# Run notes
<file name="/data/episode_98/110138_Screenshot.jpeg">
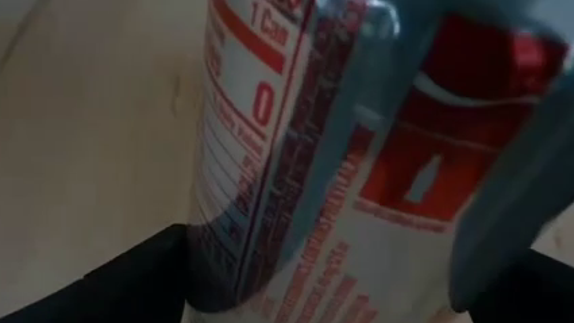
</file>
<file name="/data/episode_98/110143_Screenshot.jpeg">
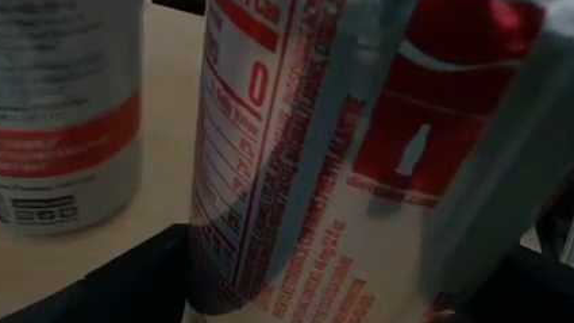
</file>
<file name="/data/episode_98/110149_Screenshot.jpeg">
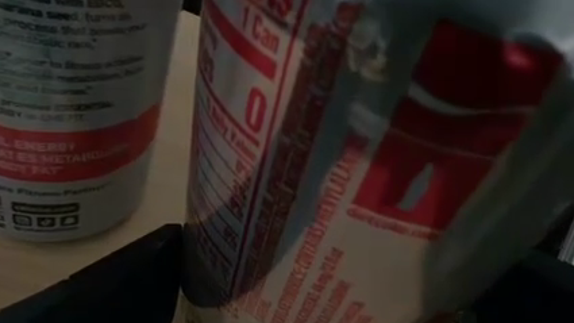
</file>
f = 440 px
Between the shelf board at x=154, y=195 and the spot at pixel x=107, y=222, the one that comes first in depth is the spot at pixel x=107, y=222.
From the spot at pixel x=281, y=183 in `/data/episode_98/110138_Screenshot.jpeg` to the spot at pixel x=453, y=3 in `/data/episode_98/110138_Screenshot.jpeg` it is 3 centimetres.
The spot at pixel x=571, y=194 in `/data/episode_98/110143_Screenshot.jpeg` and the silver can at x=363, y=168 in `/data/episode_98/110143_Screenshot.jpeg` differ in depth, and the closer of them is the silver can at x=363, y=168 in `/data/episode_98/110143_Screenshot.jpeg`.
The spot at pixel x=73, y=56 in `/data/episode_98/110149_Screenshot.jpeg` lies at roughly 8 centimetres from the camera.
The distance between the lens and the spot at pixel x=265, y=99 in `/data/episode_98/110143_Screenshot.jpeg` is 6 centimetres.
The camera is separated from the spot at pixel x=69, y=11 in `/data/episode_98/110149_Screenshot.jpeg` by 8 centimetres.
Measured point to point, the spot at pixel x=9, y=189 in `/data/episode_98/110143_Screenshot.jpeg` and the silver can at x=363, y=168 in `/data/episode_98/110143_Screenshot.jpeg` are 10 centimetres apart.
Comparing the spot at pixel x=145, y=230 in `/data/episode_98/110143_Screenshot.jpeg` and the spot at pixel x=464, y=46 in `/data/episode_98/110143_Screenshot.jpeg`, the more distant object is the spot at pixel x=145, y=230 in `/data/episode_98/110143_Screenshot.jpeg`.
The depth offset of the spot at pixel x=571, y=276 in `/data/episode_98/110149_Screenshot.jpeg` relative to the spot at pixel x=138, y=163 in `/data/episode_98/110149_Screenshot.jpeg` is -4 centimetres.
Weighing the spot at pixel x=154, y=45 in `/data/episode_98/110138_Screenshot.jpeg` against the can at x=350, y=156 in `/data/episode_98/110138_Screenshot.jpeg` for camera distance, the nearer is the can at x=350, y=156 in `/data/episode_98/110138_Screenshot.jpeg`.
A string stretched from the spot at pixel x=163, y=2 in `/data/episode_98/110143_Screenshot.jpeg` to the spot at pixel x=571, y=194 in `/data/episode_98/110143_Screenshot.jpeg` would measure 39 centimetres.
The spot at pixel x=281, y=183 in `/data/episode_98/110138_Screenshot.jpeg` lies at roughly 7 centimetres from the camera.
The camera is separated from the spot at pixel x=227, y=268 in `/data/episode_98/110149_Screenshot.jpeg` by 8 centimetres.
